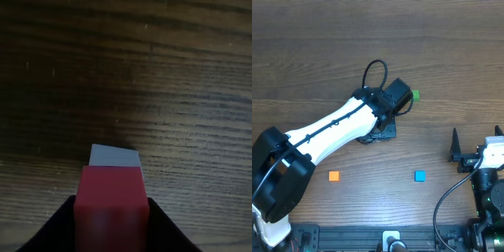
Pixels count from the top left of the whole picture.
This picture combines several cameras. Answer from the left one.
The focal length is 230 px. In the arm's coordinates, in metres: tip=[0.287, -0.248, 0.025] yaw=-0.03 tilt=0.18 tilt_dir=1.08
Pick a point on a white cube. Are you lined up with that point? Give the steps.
White cube: at (114, 157)
Going straight down, the gripper lands at: (108, 210)
Offset right in the picture ≈ 0.004 m
Offset up in the picture ≈ 0.012 m
Picture right, in the arm's axes = (cos(yaw), sin(yaw)) = (cos(-0.03), sin(-0.03)) = (1.000, -0.030)
Picture up, in the arm's axes = (-sin(yaw), cos(yaw)) = (0.030, 1.000)
Move = offset right × picture right + offset up × picture up = 0.004 × (1.000, -0.030) + 0.012 × (0.030, 1.000) = (0.004, 0.012) m
Goal = tip + move = (0.287, -0.248) + (0.004, 0.012) = (0.291, -0.236) m
Distance to move = √(0.004² + 0.012²) = 0.013 m
Lined up (within 0.02 m)? 0.013 < 0.02, so yes
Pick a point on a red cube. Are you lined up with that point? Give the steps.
Red cube: at (111, 194)
Going straight down, the gripper lands at: (108, 210)
Offset right in the picture ≈ 0.002 m
Offset up in the picture ≈ 0.016 m
Picture right, in the arm's axes = (cos(yaw), sin(yaw)) = (cos(-0.03), sin(-0.03)) = (1.000, -0.030)
Picture up, in the arm's axes = (-sin(yaw), cos(yaw)) = (0.030, 1.000)
Move = offset right × picture right + offset up × picture up = 0.002 × (1.000, -0.030) + 0.016 × (0.030, 1.000) = (0.002, 0.016) m
Goal = tip + move = (0.287, -0.248) + (0.002, 0.016) = (0.289, -0.232) m
Distance to move = √(0.002² + 0.016²) = 0.016 m
Lined up (within 0.02 m)? 0.016 < 0.02, so yes
